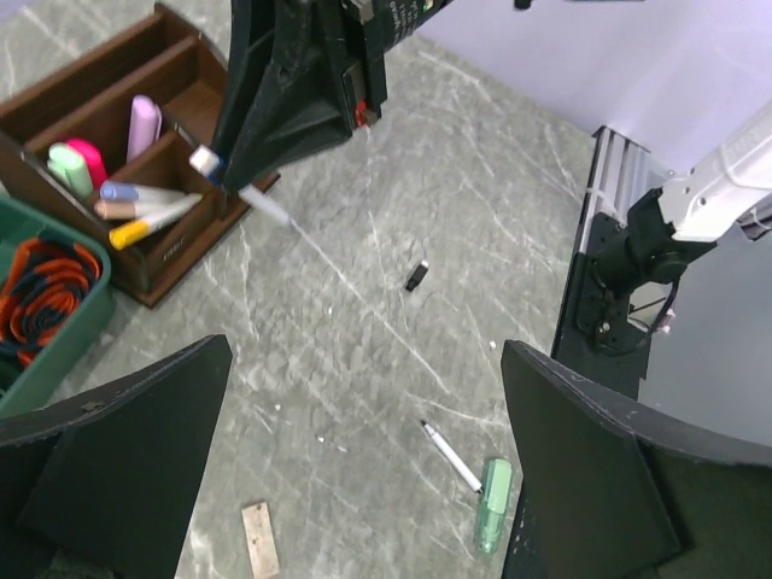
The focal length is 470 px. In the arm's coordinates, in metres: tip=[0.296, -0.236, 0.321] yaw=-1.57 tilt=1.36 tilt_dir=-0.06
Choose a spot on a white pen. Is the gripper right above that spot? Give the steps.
White pen: pixel (440, 443)
Spot straight below the gripper: (276, 463)
Offset right in the image ≈ 0.155 m
Offset up in the image ≈ 0.026 m
Image right, in the arm's axes = (cos(yaw), sin(yaw)) = (cos(-1.57), sin(-1.57)) = (0.001, -1.000)
Image up, in the arm's axes = (-sin(yaw), cos(yaw)) = (1.000, 0.001)
Move = offset right * image right + offset up * image up = 0.155 * (0.001, -1.000) + 0.026 * (1.000, 0.001) = (0.026, -0.155) m
Goal = tip + move = (0.296, -0.236) + (0.026, -0.155) = (0.322, -0.391) m
Length of the move = sqrt(0.026^2 + (-0.155)^2) = 0.157 m
Lined up (within 0.02 m)? 0.157 >= 0.02, so no
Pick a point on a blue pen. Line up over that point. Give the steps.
Blue pen: pixel (111, 192)
Spot straight below the gripper: (276, 463)
Offset right in the image ≈ -0.151 m
Offset up in the image ≈ 0.165 m
Image right, in the arm's axes = (cos(yaw), sin(yaw)) = (cos(-1.57), sin(-1.57)) = (0.001, -1.000)
Image up, in the arm's axes = (-sin(yaw), cos(yaw)) = (1.000, 0.001)
Move = offset right * image right + offset up * image up = -0.151 * (0.001, -1.000) + 0.165 * (1.000, 0.001) = (0.165, 0.151) m
Goal = tip + move = (0.296, -0.236) + (0.165, 0.151) = (0.461, -0.085) m
Length of the move = sqrt(0.165^2 + 0.151^2) = 0.224 m
Lined up before moving (within 0.02 m)? 0.224 >= 0.02, so no
